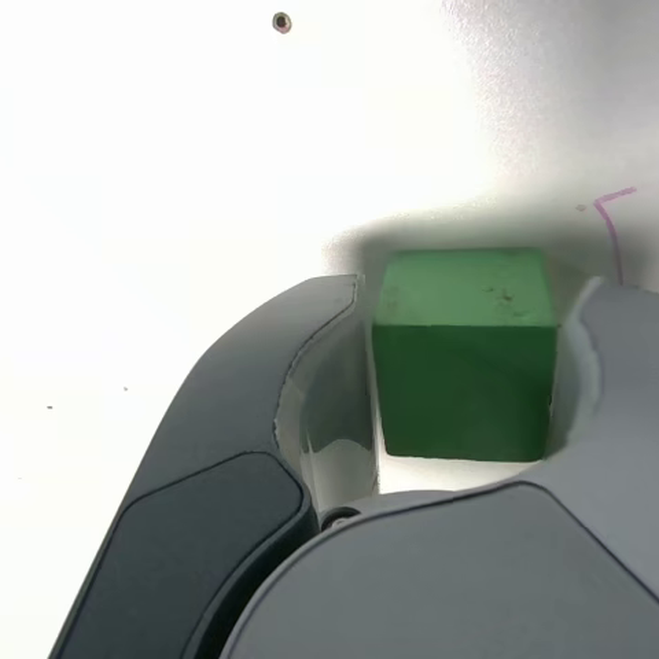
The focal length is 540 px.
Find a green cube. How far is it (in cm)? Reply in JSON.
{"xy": [464, 337], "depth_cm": 11.3}
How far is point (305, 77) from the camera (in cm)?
13.0
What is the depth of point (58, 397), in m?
0.209
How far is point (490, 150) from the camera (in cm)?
13.1
